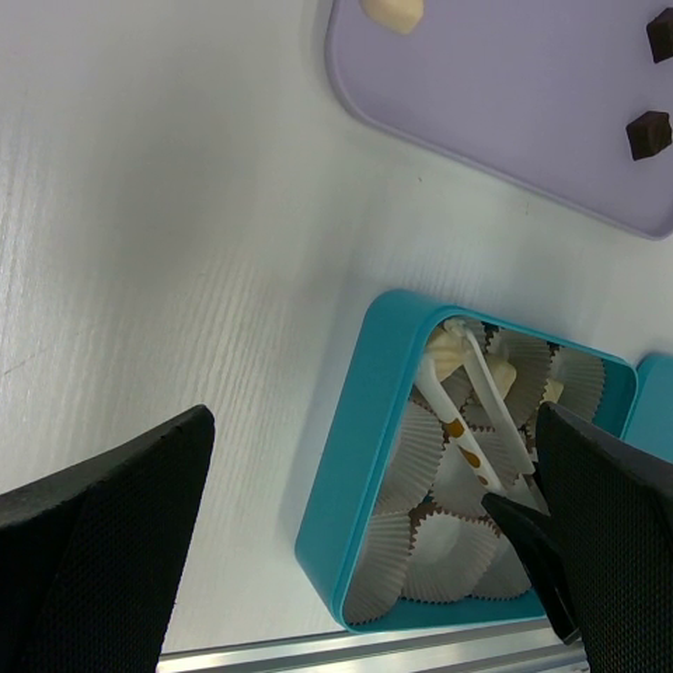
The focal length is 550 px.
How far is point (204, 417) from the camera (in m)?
0.141
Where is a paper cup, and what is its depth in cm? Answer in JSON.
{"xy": [453, 547], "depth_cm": 35.5}
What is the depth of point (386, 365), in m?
0.288
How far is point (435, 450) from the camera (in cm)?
32.7
